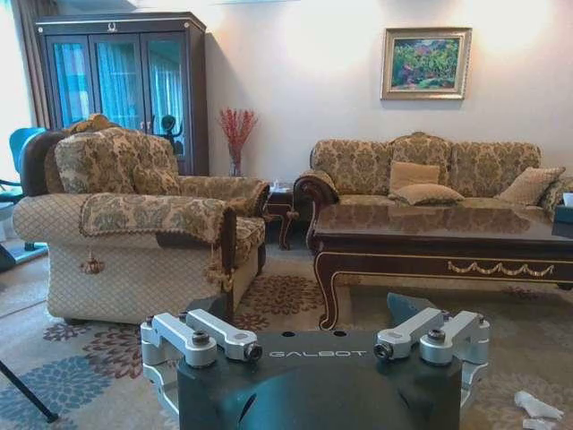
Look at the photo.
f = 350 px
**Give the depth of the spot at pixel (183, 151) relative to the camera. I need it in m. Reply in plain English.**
3.54 m.

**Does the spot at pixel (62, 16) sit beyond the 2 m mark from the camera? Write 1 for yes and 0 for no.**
1

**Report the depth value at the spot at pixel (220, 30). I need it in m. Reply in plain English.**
The spot at pixel (220, 30) sits about 3.58 m away.

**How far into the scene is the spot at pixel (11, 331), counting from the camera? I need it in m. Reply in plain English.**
Maybe 1.71 m.

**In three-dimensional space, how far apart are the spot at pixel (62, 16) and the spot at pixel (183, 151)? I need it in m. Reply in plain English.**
Roughly 1.67 m in a straight line.

